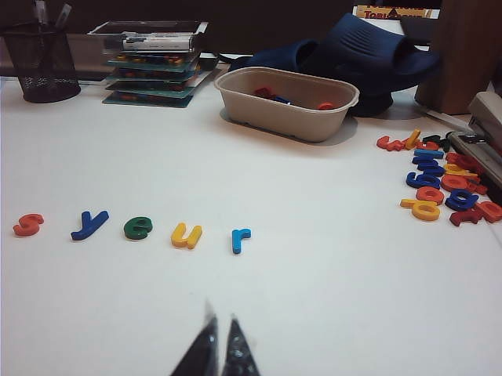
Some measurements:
width of the letters ... 0.024 m
